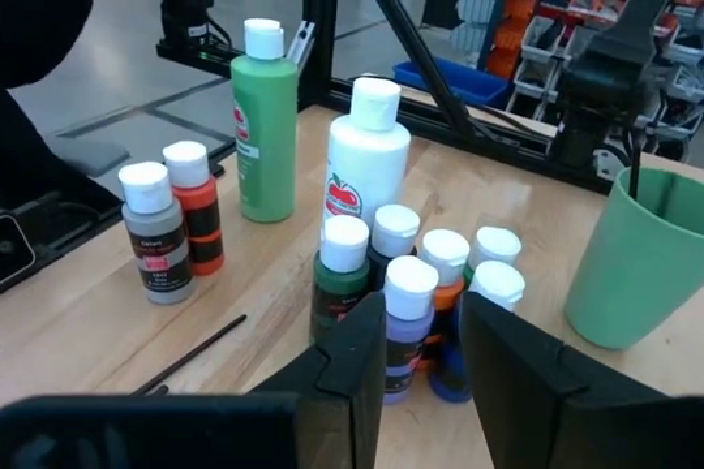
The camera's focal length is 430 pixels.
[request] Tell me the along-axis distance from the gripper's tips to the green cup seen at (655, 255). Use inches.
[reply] 6.0 in or so.
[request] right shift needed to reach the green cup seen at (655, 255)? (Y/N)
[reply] Y
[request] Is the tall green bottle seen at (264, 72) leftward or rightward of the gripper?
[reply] left
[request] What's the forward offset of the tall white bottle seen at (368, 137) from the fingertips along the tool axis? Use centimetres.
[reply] 15.0 cm along the approach axis.
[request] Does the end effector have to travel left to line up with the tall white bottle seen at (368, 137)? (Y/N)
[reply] Y
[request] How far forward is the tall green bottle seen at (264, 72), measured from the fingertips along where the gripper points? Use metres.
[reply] Around 0.232 m forward.
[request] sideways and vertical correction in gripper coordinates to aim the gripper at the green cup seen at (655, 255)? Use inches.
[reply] Shift 6.5 in right and 2.0 in down.
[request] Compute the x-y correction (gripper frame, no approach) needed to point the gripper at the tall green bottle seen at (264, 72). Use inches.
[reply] You'd move 3.7 in left and 2.4 in up.
